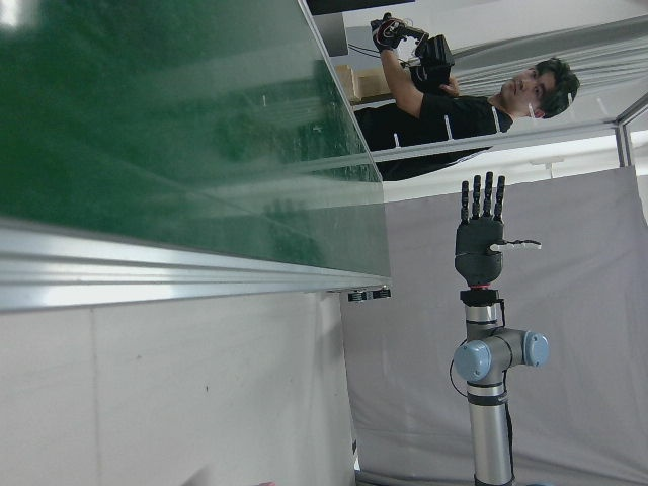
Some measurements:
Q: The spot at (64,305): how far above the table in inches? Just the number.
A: 0
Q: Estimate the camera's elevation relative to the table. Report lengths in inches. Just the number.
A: 3
